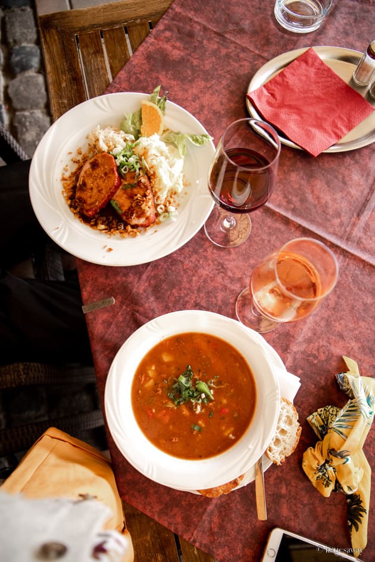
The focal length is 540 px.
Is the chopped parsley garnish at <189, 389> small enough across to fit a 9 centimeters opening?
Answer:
yes
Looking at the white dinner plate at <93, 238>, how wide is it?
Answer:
26.7 centimeters
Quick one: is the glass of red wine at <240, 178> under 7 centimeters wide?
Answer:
no
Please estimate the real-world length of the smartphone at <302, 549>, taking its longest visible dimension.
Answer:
12.5 centimeters
